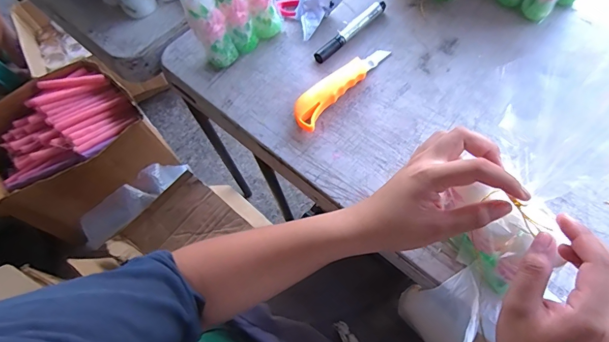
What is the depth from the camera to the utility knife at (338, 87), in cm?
48.9
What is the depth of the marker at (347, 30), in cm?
52.9
